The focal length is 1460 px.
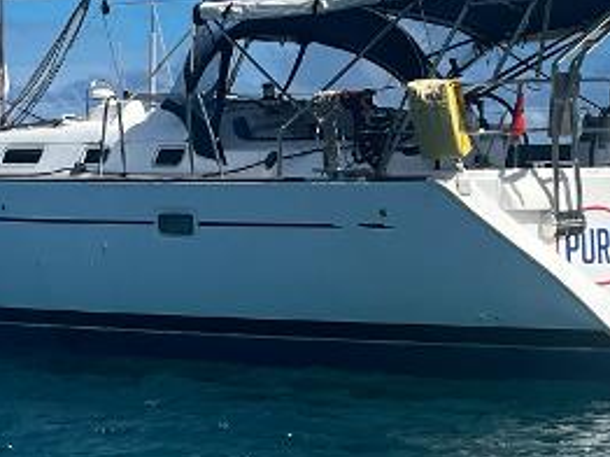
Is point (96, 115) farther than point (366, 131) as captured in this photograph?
Yes

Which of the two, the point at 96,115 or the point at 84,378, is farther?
the point at 96,115

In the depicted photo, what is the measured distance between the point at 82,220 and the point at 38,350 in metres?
1.51

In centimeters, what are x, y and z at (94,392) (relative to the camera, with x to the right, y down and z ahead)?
(-162, 126, 1112)

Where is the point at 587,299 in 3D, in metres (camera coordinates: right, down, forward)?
(2.01, 0.51, 10.51)

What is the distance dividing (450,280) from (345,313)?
1.00 metres

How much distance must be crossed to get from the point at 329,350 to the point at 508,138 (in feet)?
7.26

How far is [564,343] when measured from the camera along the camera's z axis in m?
10.8

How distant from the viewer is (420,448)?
8961mm

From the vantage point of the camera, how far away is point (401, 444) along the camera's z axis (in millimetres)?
9096

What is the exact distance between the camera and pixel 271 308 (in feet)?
38.7

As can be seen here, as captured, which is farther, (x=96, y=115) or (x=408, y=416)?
(x=96, y=115)

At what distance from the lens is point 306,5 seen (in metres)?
12.1

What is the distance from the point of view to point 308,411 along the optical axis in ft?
33.4

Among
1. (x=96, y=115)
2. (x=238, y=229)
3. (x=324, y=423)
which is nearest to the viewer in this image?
(x=324, y=423)

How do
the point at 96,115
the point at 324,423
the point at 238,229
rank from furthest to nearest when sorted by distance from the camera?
1. the point at 96,115
2. the point at 238,229
3. the point at 324,423

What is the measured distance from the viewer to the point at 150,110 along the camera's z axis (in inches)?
528

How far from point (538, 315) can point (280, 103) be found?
3.42 meters

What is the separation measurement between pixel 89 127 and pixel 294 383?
12.3 feet

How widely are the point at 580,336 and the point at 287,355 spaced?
2.47m

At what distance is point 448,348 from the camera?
11273 millimetres

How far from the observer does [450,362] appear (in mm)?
11327

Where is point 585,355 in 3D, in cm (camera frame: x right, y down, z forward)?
(206, 93, 1081)
